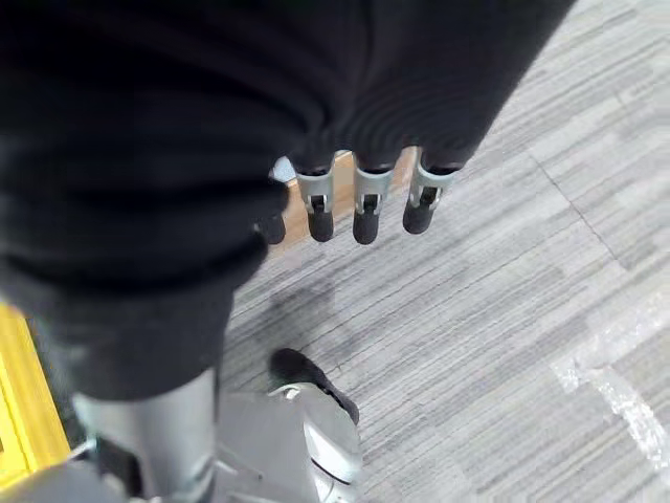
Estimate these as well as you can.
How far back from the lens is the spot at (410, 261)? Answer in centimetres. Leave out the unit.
59
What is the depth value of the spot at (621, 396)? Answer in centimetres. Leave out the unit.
53
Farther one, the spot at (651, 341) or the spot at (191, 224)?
spot at (651, 341)
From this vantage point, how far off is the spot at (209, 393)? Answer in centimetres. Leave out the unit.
7
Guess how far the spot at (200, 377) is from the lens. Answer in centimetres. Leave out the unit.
7
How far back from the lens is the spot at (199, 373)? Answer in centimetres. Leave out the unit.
7
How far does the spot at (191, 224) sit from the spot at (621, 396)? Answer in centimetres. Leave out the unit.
72
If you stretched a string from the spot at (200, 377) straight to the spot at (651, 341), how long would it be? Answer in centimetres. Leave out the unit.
75
